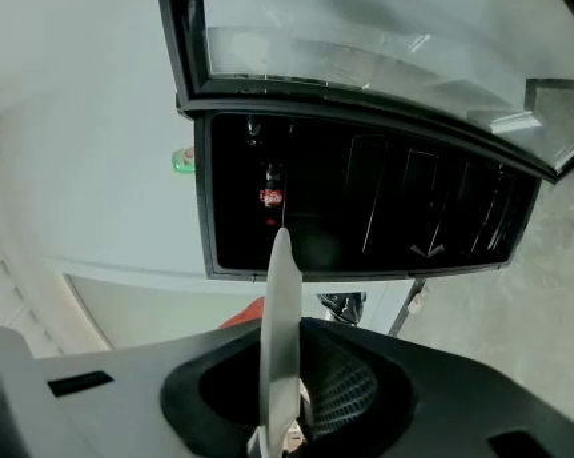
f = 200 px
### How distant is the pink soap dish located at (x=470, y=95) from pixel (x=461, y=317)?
Not visible.

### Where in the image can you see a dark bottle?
(x=271, y=196)

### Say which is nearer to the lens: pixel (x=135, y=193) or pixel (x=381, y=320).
Pixel (x=135, y=193).

